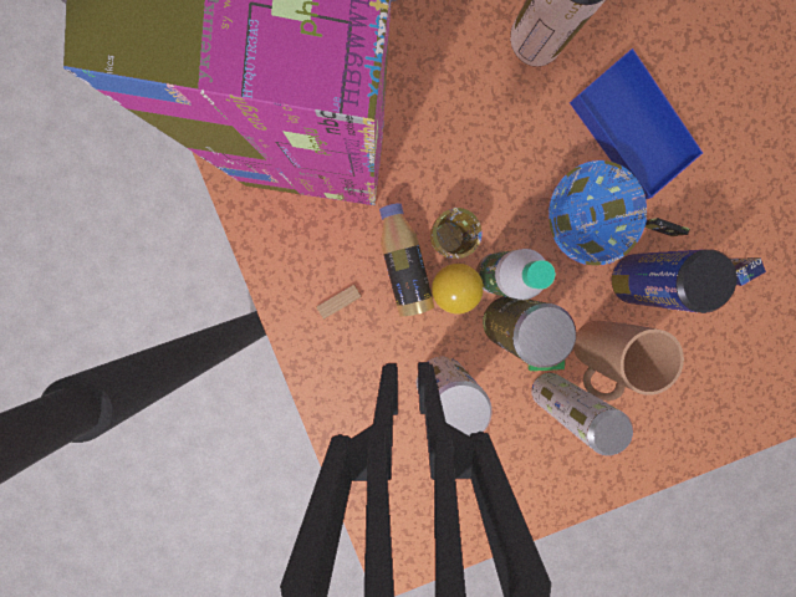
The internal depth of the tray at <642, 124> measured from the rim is 0.7 in.
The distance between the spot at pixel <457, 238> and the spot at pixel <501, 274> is 4.1 in.
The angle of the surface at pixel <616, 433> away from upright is 90 deg.
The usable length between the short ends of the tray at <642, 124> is 6.7 in.
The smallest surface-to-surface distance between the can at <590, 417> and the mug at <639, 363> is 0.3 in.
